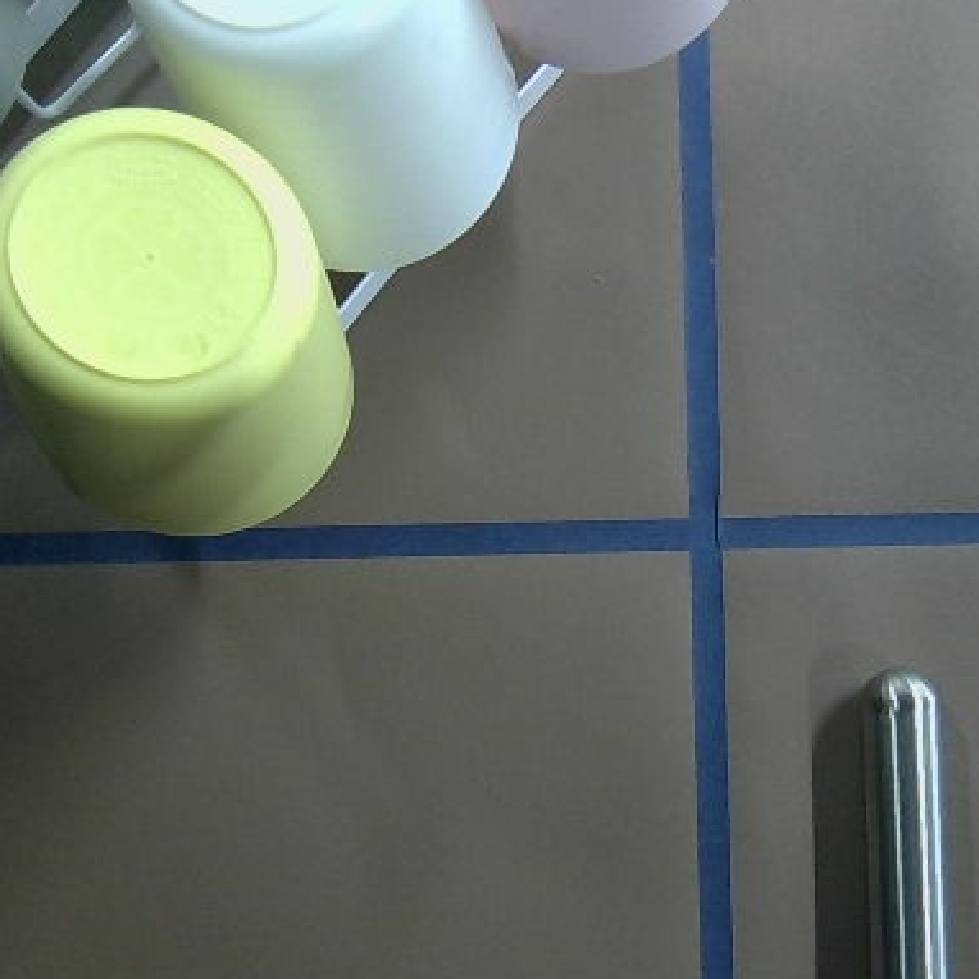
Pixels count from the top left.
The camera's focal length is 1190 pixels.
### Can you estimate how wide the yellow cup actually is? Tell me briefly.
Close to 2.3 inches.

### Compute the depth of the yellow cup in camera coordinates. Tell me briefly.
About 8.1 inches.

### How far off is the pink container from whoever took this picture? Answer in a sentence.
It's about 10.7 inches away.

